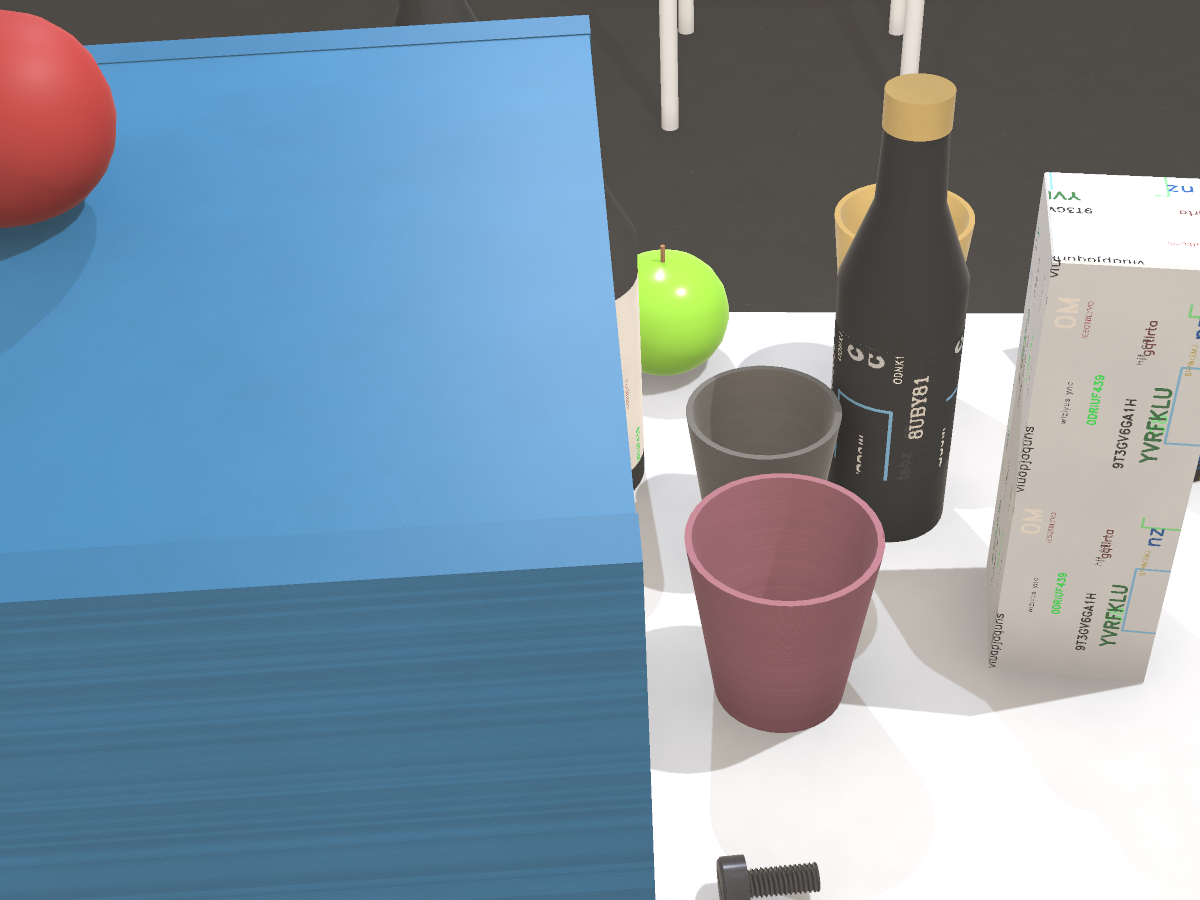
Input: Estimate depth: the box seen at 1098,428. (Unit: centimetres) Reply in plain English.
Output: I'd say 62.4 cm.
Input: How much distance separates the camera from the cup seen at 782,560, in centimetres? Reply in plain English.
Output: Depth: 71.1 cm.
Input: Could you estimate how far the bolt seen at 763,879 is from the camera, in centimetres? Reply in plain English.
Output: Close to 61.3 cm.
